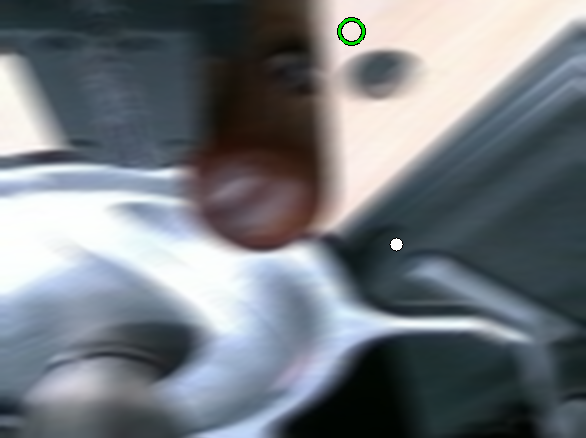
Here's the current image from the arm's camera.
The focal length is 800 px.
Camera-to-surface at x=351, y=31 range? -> Around 0.57 m
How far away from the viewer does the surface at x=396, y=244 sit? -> Around 1.85 m
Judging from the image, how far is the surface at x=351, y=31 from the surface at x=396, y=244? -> Around 1.30 m
